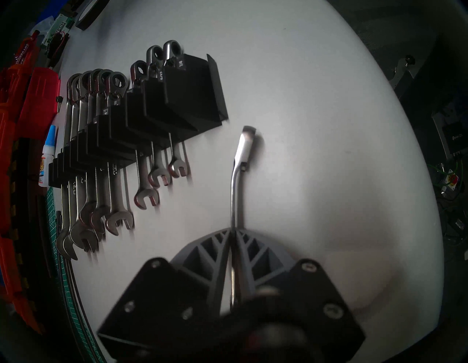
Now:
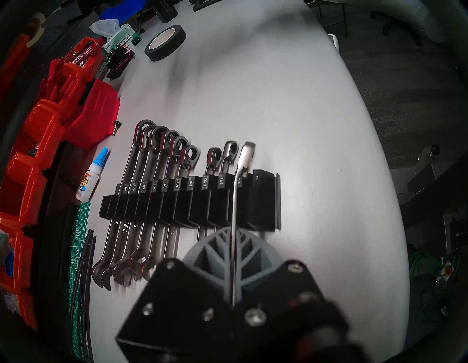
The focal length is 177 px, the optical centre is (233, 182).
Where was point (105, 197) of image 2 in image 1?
[49, 165]
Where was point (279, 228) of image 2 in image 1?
[224, 117]
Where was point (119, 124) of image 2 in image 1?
[61, 98]
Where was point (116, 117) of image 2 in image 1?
[58, 94]
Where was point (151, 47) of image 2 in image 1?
[80, 19]
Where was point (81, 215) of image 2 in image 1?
[49, 203]
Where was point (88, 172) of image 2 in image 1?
[43, 155]
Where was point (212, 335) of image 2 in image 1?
on the gripper
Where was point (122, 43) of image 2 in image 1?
[57, 32]
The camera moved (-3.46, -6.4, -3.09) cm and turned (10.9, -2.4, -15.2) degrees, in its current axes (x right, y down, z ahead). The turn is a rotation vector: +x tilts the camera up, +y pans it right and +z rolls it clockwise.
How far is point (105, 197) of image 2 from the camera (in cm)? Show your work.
Match in image 1: (49, 165)
Lens distortion: too large to triangulate
Depth ≈ 22.0 cm
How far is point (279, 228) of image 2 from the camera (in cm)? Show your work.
Match in image 1: (224, 117)
Lens distortion: small
Without the rotation = (224, 117) rotated by (-10.9, 2.4, 15.2) degrees = (244, 154)
Parallax in y = 154 − 228 = -74 px
Pixels from centre = 154 − 182 = -28 px
Depth = (focal length × move down − pixels from centre × move ahead) / parallax = (177 × (-6.4) − (-28) × (-3.09)) / (-74) = (-1132.8 − 86.52) / (-74) = -1219.32 / (-74) = 16.5 cm
